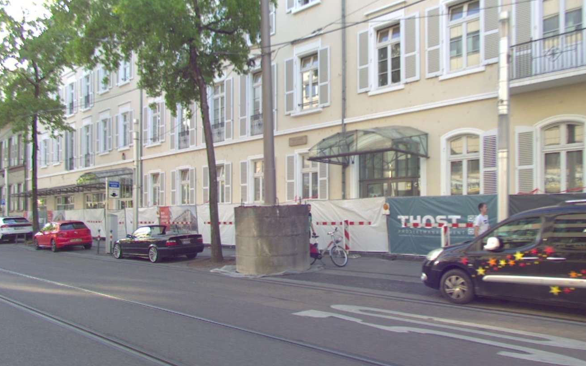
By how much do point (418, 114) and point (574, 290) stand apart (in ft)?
29.3

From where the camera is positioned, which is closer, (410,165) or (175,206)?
(410,165)

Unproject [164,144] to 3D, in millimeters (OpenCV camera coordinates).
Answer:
(-7158, -2043, 25323)

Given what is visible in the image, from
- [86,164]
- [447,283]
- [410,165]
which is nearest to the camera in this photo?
[447,283]

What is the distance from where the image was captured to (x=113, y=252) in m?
17.7

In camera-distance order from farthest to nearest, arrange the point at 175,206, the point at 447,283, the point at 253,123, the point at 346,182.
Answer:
the point at 175,206
the point at 253,123
the point at 346,182
the point at 447,283

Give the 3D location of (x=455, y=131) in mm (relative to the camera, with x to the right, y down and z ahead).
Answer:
(5004, -1536, 13768)

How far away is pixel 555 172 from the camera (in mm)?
11963

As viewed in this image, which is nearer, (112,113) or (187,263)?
(187,263)

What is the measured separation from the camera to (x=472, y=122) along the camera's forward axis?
13.4 metres

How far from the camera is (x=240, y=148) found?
20.8 meters

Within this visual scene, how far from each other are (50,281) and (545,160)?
1321cm

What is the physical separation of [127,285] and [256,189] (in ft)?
34.3

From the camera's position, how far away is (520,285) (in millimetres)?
6998

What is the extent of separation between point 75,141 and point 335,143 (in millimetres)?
25466

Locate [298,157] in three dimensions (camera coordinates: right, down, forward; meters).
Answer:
(0.25, -0.99, 18.35)

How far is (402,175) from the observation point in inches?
598

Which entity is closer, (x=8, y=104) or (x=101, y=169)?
(x=8, y=104)

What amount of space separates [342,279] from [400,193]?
5.19 meters

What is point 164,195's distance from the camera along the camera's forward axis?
25.1 meters

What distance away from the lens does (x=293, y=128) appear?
60.6 ft

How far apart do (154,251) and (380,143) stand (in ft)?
28.6

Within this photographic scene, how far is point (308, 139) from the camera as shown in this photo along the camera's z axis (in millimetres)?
17883
